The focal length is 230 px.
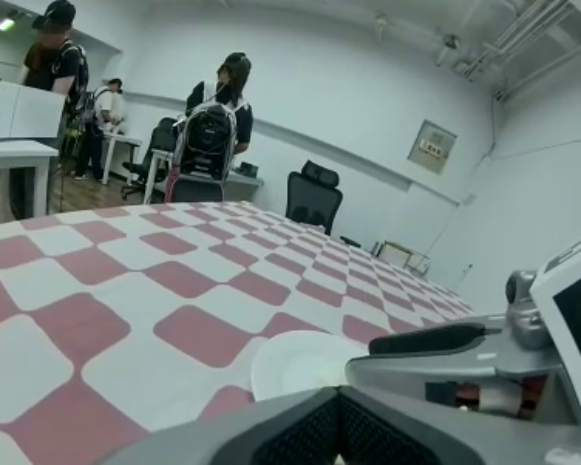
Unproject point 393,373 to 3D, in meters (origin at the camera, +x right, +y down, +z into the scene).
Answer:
(0.055, 0.077, 0.104)

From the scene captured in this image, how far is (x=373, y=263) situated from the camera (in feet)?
2.543

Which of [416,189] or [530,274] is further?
[416,189]

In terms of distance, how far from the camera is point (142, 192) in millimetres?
3126

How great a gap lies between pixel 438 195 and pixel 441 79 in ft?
4.932

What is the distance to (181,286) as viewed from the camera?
0.276 m

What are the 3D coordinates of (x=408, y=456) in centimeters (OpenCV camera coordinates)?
(3.4, 6.7, 4.5)

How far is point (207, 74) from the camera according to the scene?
9.967 feet

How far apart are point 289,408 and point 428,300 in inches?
25.80

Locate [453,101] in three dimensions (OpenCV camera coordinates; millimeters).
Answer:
(1931, -1745, 2383)

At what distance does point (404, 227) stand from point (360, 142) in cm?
118.5

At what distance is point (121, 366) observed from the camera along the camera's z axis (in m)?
0.143

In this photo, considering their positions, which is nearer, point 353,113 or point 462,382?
point 462,382

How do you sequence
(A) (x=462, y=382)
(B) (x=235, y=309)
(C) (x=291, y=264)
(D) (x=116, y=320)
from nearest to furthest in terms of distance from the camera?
(A) (x=462, y=382)
(D) (x=116, y=320)
(B) (x=235, y=309)
(C) (x=291, y=264)

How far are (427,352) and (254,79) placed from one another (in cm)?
353.3

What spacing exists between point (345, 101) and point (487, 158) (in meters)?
1.890

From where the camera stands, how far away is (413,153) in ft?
8.531

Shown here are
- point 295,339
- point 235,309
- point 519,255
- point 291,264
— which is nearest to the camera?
point 295,339

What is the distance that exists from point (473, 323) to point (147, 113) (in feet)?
14.623

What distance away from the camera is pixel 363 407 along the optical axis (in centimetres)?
7.2

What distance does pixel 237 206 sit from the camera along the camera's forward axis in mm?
867

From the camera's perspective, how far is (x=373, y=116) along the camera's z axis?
8.703ft

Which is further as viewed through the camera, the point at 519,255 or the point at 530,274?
the point at 519,255
